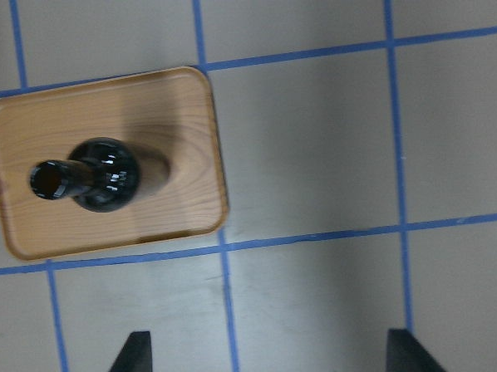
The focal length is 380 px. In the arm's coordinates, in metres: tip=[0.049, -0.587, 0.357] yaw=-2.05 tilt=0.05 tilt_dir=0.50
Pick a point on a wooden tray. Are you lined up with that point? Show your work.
Wooden tray: pixel (161, 110)
Going straight down, the gripper lands at: (257, 222)
Gap right in the image ≈ -0.125 m
Gap up in the image ≈ 0.151 m
Image right, in the arm's axes = (cos(yaw), sin(yaw)) = (cos(-2.05), sin(-2.05)) = (-0.461, -0.887)
Image up, in the arm's axes = (-sin(yaw), cos(yaw)) = (0.887, -0.461)
Move = gap right × image right + gap up × image up = -0.125 × (-0.461, -0.887) + 0.151 × (0.887, -0.461) = (0.192, 0.041) m
Target = tip + move = (0.049, -0.587) + (0.192, 0.041) = (0.241, -0.546) m
Length of the move = √(0.192² + 0.041²) = 0.196 m
Lined up (within 0.02 m)? 0.196 ≥ 0.02, so no
